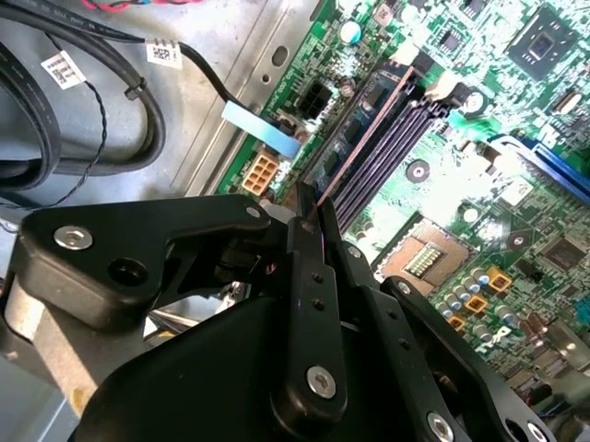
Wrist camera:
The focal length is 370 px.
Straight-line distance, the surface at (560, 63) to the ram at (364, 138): 9.5 centimeters.
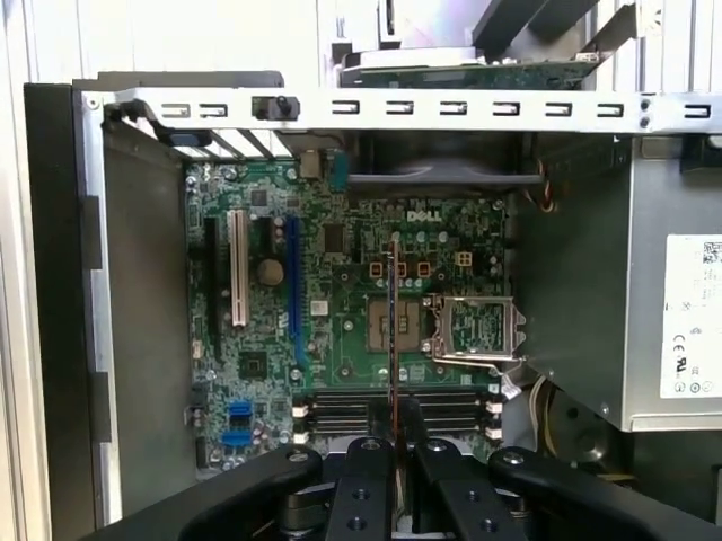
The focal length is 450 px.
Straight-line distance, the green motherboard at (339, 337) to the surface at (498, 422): 13.9 centimeters.
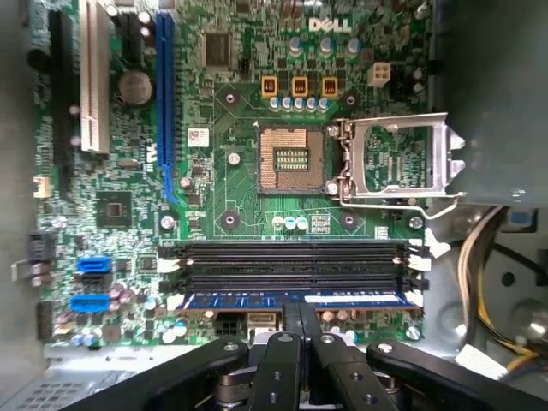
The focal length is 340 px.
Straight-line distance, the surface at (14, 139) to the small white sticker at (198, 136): 10.3 centimeters.
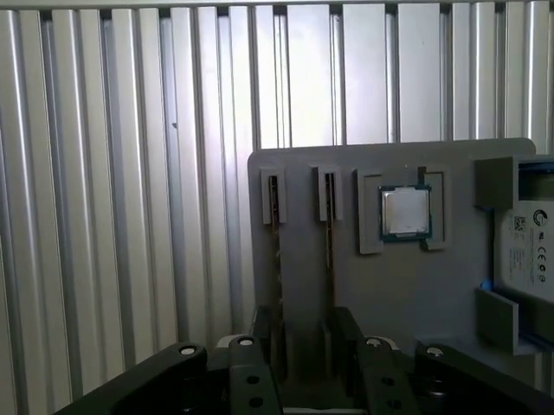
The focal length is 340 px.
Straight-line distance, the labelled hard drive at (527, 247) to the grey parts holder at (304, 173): 14.5 centimeters.
